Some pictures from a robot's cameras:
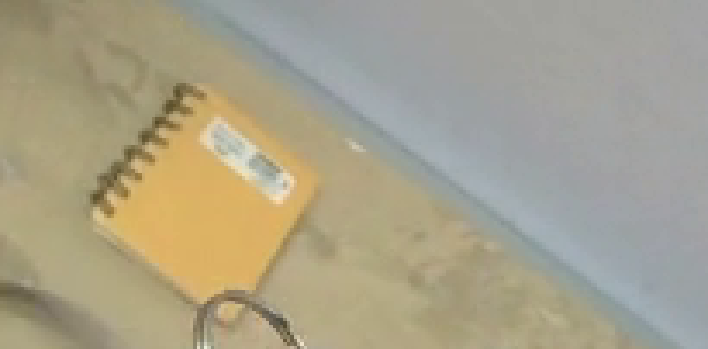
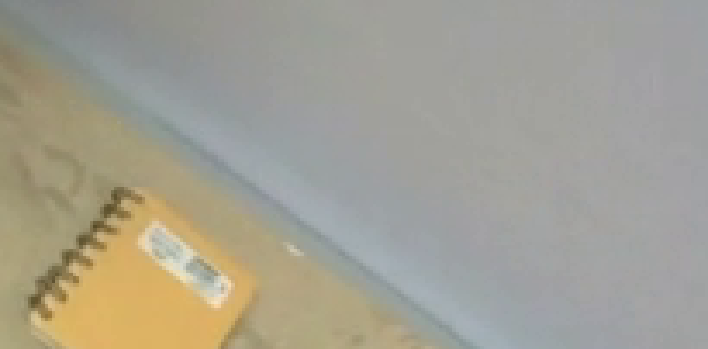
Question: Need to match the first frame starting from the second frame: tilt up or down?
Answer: down

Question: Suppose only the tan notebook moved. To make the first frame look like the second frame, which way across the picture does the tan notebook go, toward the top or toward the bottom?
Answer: toward the bottom

